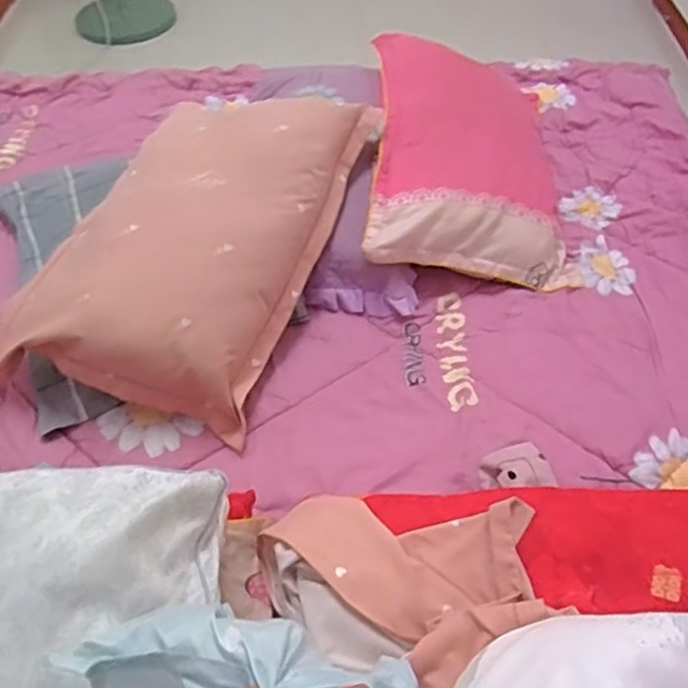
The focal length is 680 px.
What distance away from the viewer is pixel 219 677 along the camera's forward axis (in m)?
0.50

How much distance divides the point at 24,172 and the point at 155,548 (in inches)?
41.77

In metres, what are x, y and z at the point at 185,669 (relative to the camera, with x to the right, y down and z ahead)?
(-0.116, 0.241, 0.506)

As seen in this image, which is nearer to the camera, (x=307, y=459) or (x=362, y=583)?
(x=362, y=583)

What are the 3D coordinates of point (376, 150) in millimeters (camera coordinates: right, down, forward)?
(61, -355, 1247)

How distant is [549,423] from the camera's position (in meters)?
1.01

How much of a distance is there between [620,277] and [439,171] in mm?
373

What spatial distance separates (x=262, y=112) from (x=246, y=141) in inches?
2.89

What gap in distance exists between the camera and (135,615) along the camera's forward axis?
0.65 meters

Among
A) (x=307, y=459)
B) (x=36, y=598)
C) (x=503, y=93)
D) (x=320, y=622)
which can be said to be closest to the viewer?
(x=36, y=598)

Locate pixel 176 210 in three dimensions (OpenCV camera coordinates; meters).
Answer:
(-0.248, -0.200, 1.037)

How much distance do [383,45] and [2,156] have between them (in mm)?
840

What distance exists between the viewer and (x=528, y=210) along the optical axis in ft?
3.82

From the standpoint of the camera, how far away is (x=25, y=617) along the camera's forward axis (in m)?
0.62

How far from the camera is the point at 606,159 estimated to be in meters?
1.39

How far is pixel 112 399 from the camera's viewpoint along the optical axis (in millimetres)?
1037

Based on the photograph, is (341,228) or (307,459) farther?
(341,228)

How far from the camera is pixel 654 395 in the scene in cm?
102.3

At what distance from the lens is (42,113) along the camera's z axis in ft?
5.27

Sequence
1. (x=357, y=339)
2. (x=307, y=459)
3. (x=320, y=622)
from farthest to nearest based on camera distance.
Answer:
1. (x=357, y=339)
2. (x=307, y=459)
3. (x=320, y=622)

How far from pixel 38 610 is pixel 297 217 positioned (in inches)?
26.14

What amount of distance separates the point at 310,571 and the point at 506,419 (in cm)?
39.1

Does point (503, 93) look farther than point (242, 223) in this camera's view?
Yes
